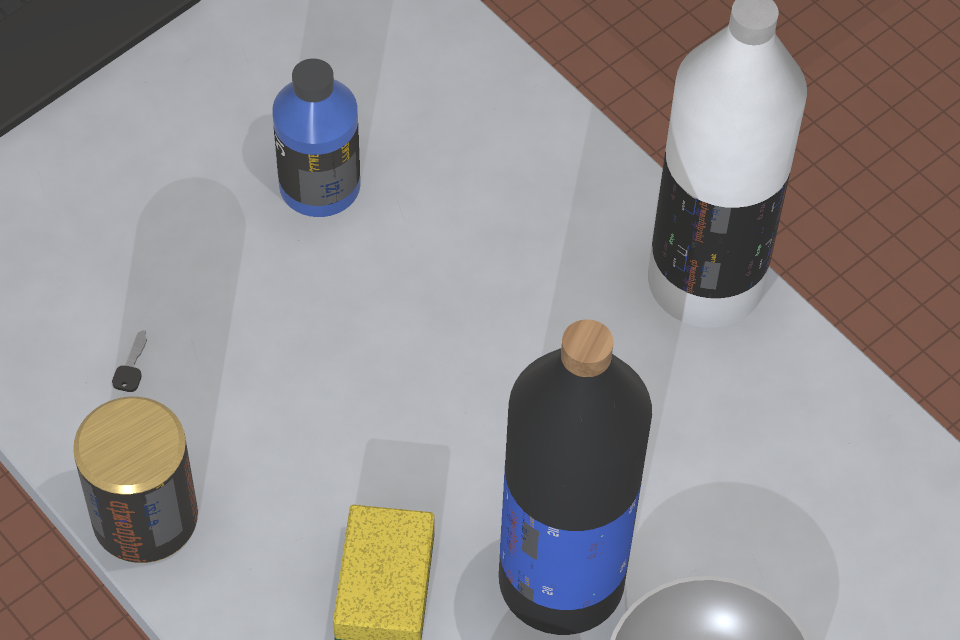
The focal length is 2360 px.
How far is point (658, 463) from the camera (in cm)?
169.0
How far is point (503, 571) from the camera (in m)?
1.601
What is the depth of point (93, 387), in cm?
171.4
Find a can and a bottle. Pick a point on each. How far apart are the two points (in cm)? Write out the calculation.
Can: pixel (136, 479), depth ≈ 155.0 cm
Bottle: pixel (726, 170), depth ≈ 158.6 cm
Difference in the image plane ≈ 44.1 cm
Depth difference = 158.6 - 155.0 = 3.6 cm
Straight-line distance = √(difference in the image plane² + depth difference²) = √(44.1² + 3.6²) = 44.2 cm
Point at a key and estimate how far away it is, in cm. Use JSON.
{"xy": [129, 370], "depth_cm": 171.8}
